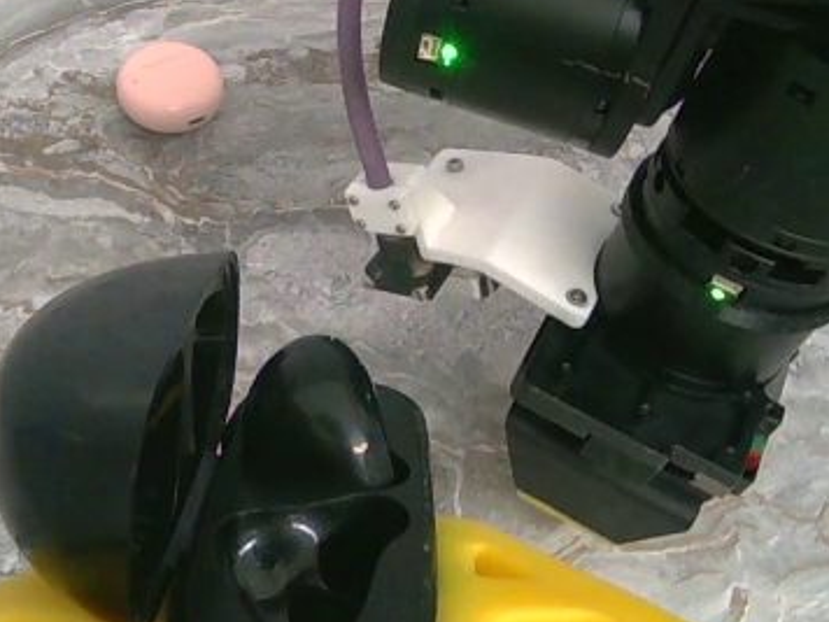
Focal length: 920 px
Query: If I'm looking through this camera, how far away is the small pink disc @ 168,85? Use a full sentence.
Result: Along the camera's viewing axis, the small pink disc @ 168,85 is 0.417 m out.
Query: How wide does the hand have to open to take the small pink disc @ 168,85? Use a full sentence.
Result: The real width of the small pink disc @ 168,85 is roughly 0.048 m.
